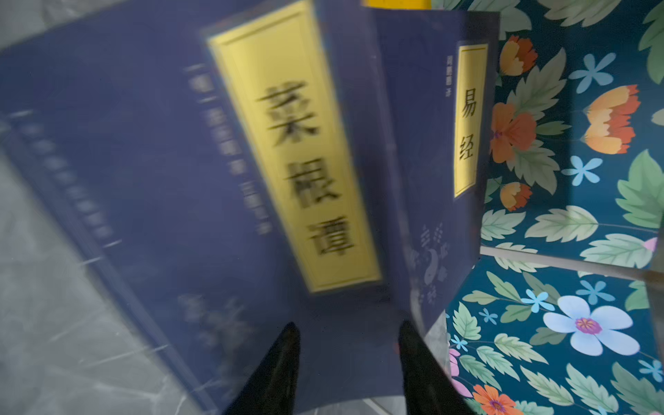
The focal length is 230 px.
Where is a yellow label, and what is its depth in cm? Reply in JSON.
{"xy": [268, 55], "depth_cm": 8.5}
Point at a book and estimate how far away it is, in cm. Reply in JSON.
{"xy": [250, 154], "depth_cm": 9.8}
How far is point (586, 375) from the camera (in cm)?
33.6
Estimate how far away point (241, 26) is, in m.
0.081
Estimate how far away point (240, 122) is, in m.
0.092
